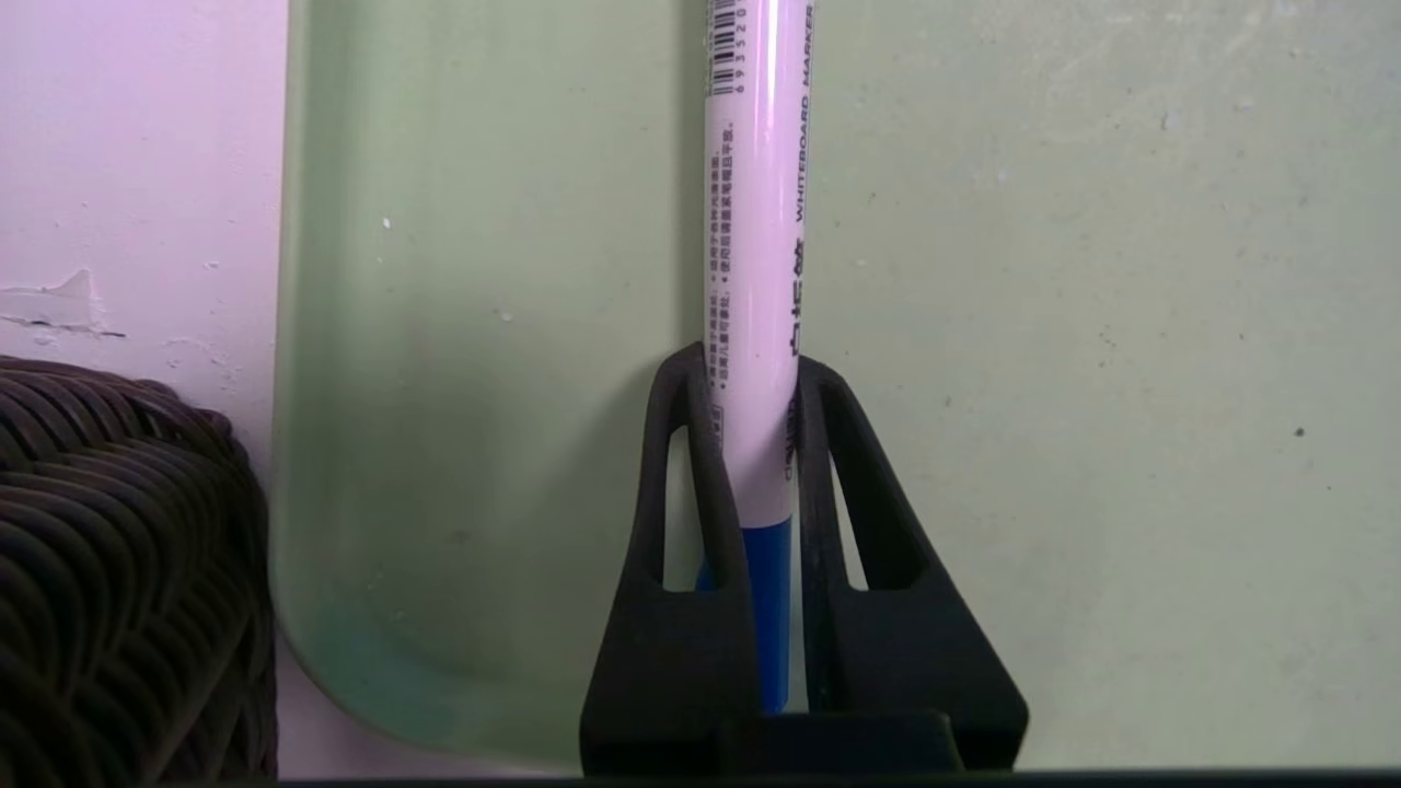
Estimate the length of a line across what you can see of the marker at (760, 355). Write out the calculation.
Real size: about 1.4 cm
Opposite edges: (705, 354), (798, 356)
Size in the image = sqrt((798 - 705)^2 + (356 - 354)^2) = 93 px
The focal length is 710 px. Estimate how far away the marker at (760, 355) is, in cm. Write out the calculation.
Distance = focal length * real size / size in the image = 710 * 1.4 / 93 = 10.7 cm
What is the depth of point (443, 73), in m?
0.115
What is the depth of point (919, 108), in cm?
11.4
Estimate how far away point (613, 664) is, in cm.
7.1
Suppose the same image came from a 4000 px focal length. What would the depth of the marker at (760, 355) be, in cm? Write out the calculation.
Distance = focal length * real size / size in the image = 4000 * 1.4 / 93 = 60.2 cm
